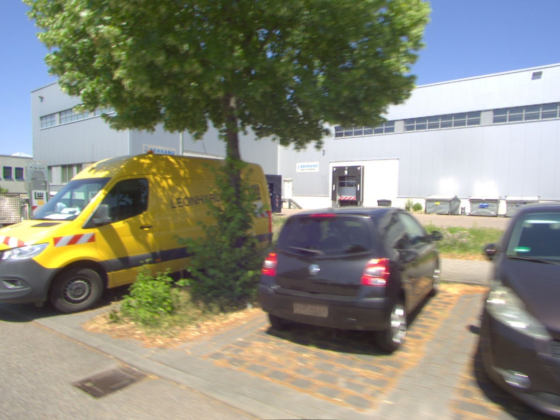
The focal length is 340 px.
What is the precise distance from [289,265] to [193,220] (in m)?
3.94

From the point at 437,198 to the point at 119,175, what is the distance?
1018 inches

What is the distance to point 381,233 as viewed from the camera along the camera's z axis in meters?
3.48

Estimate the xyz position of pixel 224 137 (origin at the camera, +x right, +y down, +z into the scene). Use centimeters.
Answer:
(-91, -115, 574)

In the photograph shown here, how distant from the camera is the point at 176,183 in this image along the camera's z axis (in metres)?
7.01

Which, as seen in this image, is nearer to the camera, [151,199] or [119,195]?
[119,195]

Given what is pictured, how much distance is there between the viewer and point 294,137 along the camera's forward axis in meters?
6.39

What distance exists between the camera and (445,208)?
26198mm

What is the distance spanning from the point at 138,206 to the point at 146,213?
28cm

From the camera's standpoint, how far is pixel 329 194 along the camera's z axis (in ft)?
121

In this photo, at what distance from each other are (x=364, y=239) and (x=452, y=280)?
3.37 meters

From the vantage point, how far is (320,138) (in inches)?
218

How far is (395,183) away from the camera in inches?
1281

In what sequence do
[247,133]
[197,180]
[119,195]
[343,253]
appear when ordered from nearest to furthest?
[343,253], [247,133], [119,195], [197,180]

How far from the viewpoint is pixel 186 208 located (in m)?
7.13

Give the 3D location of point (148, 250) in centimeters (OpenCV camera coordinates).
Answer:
(-240, 72, 647)

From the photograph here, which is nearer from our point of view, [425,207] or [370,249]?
[370,249]

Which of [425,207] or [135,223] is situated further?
[425,207]

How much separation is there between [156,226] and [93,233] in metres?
1.13

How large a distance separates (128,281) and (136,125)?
259 cm

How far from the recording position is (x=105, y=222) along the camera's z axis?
5694 millimetres

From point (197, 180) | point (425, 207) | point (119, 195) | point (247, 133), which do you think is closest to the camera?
point (247, 133)

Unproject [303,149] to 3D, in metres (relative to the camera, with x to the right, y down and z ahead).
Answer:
(0.40, -0.97, 5.69)
